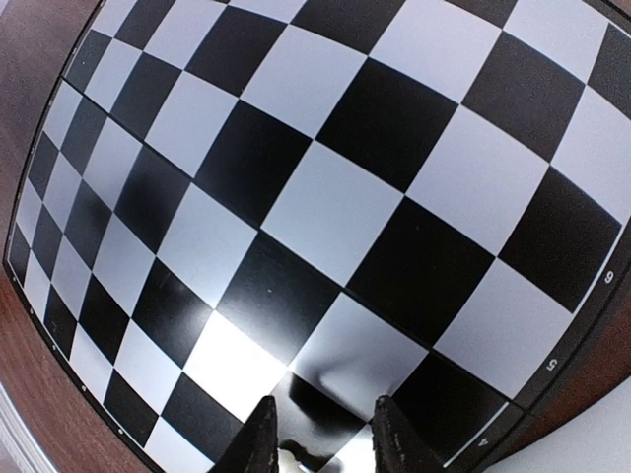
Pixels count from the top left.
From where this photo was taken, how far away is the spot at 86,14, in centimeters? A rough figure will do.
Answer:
16 centimeters
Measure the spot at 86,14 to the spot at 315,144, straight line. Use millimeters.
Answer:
215 millimeters
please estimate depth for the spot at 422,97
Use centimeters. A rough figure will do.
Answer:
9 centimeters
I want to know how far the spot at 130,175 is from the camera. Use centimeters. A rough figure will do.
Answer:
12 centimeters
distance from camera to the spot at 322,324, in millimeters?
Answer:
98 millimeters
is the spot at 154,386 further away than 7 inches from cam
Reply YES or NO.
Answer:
NO
